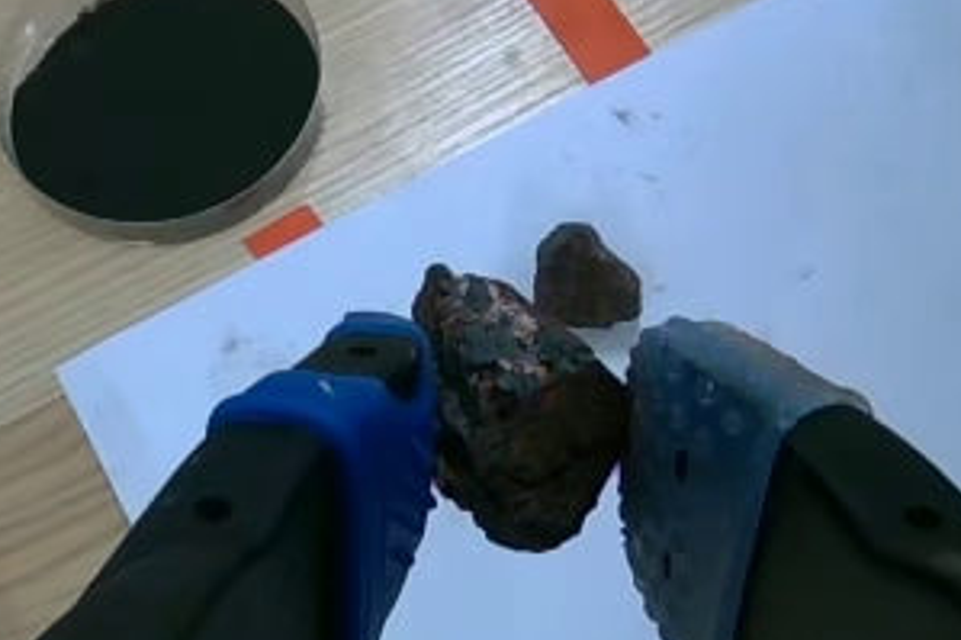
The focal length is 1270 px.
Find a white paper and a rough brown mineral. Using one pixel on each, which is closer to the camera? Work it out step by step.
White paper: at (920, 165), depth ≈ 33.0 cm
Rough brown mineral: at (528, 406), depth ≈ 14.1 cm
Depths: 14.1 < 33.0
Closer: rough brown mineral
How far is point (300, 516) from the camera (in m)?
0.11
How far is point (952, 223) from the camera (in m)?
0.32
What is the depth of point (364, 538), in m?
0.12
